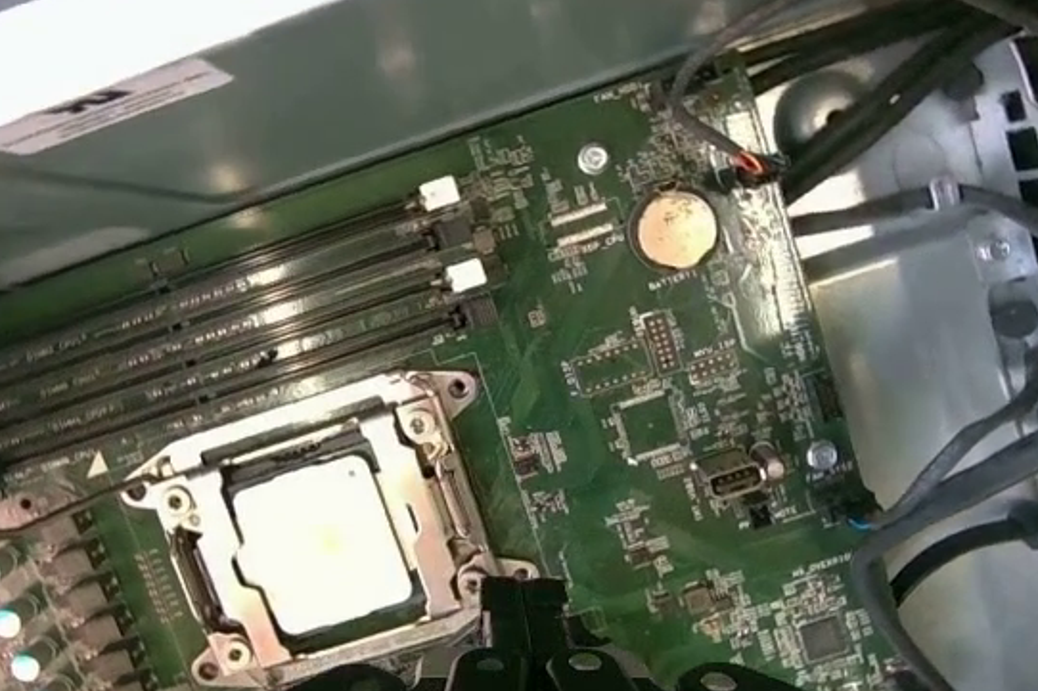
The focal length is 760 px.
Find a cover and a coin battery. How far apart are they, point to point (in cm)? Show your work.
Cover: pixel (449, 512), depth ≈ 20.2 cm
Coin battery: pixel (673, 226), depth ≈ 19.2 cm
Difference across the image ≈ 9.4 cm
Depth difference = 20.2 - 19.2 = 1.0 cm
Straight-line distance = √(difference across the image² + depth difference²) = √(9.4² + 1.0²) = 9.5 cm
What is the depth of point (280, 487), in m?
0.199
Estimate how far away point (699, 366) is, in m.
0.203
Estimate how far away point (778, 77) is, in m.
0.207
